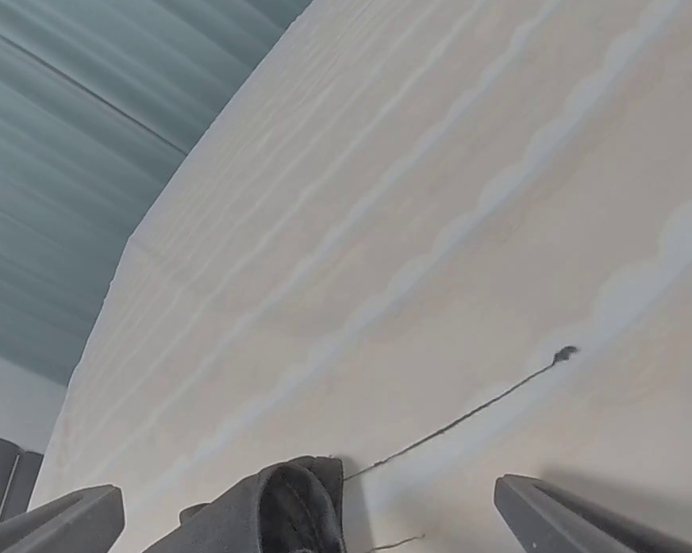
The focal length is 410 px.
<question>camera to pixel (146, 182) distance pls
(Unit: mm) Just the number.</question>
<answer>1505</answer>
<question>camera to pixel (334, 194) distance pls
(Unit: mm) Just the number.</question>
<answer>284</answer>
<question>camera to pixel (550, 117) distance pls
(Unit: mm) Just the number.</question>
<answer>168</answer>
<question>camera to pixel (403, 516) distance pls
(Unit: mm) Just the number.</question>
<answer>126</answer>
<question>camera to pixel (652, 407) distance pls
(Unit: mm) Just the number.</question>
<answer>92</answer>
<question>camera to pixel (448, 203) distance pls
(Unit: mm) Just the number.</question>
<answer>192</answer>
